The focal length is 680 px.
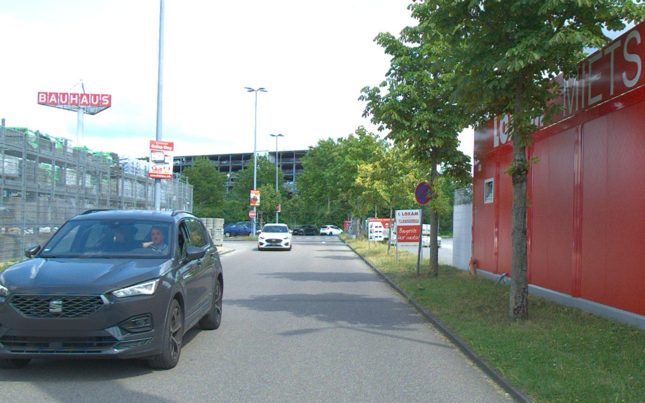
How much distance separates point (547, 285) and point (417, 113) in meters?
6.00

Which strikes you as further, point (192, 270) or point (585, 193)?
point (585, 193)

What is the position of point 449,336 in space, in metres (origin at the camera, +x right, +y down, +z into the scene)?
(1.75, 1.77, 9.28)

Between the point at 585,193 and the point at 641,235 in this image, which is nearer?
the point at 641,235

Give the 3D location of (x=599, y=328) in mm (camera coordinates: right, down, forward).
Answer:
(3297, 1442, 7916)

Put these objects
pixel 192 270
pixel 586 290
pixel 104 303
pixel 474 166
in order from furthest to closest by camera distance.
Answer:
pixel 474 166 > pixel 586 290 > pixel 192 270 > pixel 104 303

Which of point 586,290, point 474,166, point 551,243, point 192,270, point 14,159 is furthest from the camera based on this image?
point 14,159

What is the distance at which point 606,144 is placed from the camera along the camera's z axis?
366 inches

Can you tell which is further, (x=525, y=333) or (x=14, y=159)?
(x=14, y=159)

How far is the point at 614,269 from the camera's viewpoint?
8.95m

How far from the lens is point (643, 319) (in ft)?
26.3

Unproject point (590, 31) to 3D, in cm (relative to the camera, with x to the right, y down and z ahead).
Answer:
(326, -197, 818)

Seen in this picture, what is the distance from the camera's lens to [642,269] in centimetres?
814

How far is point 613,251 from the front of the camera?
29.5 ft

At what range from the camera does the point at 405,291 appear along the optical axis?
14.6 meters

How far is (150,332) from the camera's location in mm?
7033

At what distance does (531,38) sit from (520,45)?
0.16 m

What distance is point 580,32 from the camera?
26.8 ft

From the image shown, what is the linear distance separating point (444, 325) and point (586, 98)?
3880 millimetres

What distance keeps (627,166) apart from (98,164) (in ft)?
86.5

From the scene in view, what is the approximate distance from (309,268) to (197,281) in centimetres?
1509

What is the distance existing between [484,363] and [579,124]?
462 cm

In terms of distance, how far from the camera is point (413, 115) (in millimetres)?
16928
